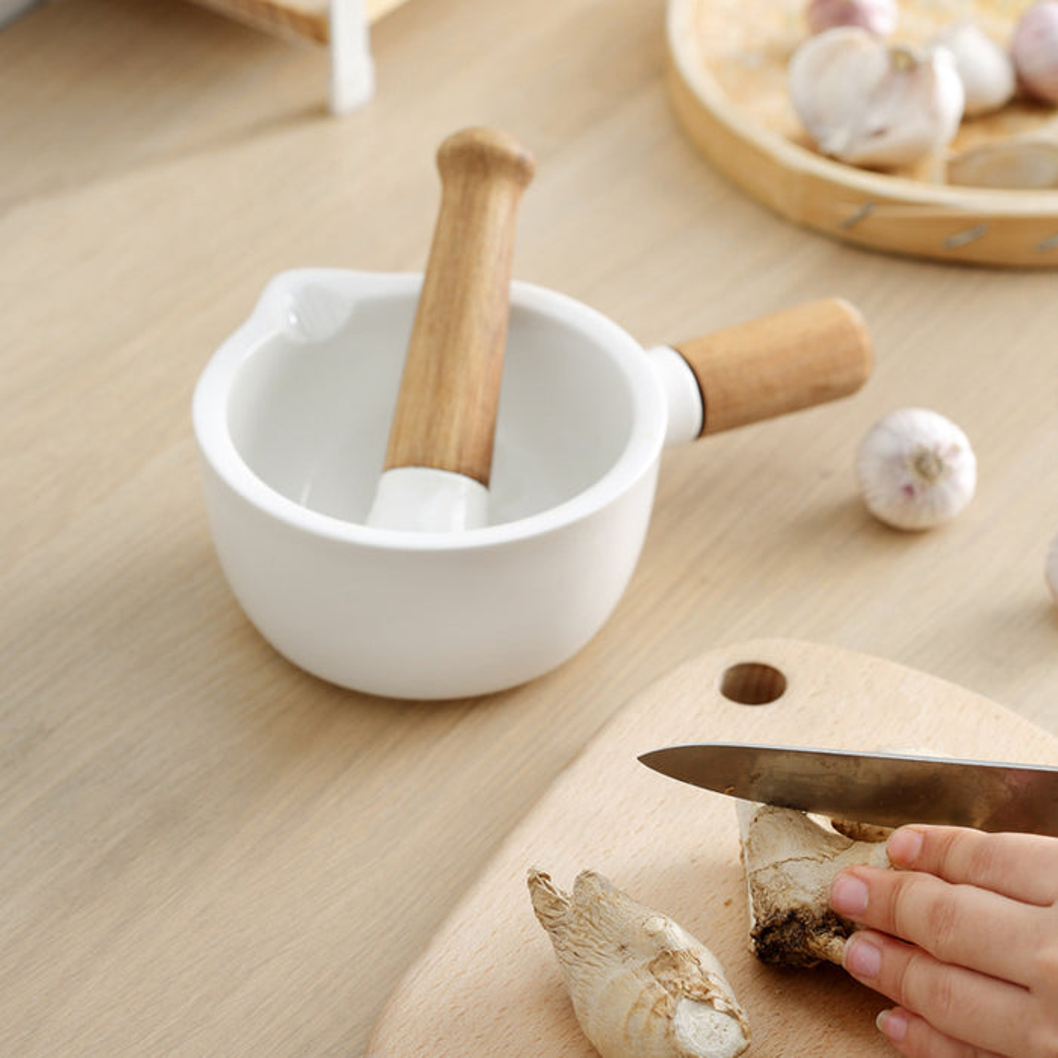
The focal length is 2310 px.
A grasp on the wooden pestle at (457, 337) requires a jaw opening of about 27 millimeters.
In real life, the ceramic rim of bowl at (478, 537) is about 133 millimeters long.
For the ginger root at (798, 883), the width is 40 millimeters.
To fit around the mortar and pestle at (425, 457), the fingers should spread 158 millimeters.
